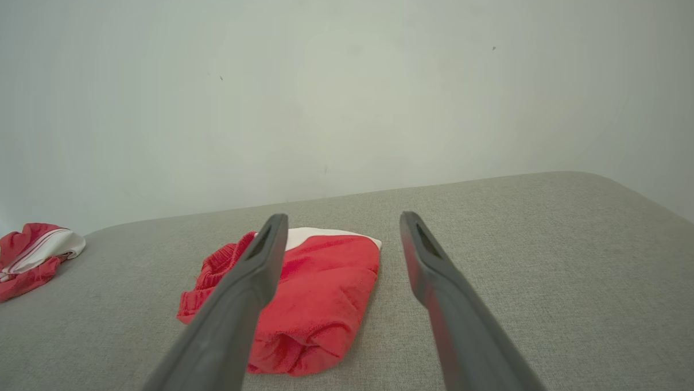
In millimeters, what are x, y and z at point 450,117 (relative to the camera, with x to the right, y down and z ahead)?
(222, -166, 606)

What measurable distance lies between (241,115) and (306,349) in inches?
23.31

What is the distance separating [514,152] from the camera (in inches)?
24.09

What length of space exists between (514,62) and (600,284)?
0.477 metres

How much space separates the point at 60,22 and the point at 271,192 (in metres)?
0.617

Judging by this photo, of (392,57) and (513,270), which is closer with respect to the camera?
(513,270)

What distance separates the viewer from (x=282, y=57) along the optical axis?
2.011 ft

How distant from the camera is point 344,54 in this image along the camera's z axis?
23.39 inches

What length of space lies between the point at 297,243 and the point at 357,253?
75 mm

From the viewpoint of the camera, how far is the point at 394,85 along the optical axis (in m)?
0.600

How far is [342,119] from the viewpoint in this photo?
0.641 meters

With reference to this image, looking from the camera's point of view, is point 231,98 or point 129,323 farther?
point 231,98

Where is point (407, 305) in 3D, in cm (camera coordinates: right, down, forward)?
(5.6, 10.0, 24.9)

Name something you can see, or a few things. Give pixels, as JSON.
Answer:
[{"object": "white band", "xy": [298, 235]}]

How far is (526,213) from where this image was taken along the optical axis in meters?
0.349

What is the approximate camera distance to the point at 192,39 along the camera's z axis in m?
0.626

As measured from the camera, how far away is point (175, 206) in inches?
31.09

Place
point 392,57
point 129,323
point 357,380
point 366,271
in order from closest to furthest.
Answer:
point 357,380
point 366,271
point 129,323
point 392,57
